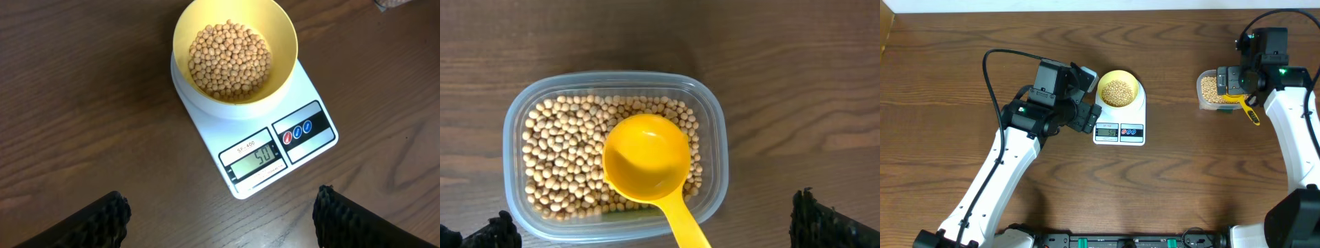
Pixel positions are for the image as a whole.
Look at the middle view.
Gripper pointing at the yellow long-handled scoop seen at (646, 156) with under 1.4 cm of offset from its axis? Answer in JSON.
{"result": false}
How far is the yellow long-handled scoop seen at (646, 156) from where the picture was taken (centimeters)? Round it. Answer in JSON.
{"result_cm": 21}
